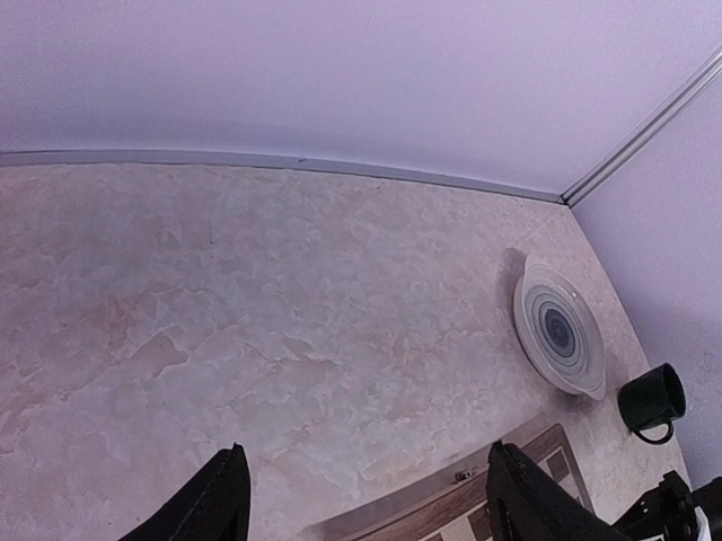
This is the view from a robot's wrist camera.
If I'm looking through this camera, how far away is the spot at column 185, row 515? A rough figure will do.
around 61 mm
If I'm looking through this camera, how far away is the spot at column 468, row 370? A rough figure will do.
around 393 mm
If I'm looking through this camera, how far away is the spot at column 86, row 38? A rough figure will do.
around 237 mm
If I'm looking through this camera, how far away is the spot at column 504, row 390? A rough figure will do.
around 403 mm
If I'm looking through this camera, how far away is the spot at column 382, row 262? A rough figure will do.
around 417 mm
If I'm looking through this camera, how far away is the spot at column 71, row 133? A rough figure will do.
around 308 mm
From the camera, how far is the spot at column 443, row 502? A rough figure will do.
around 276 mm
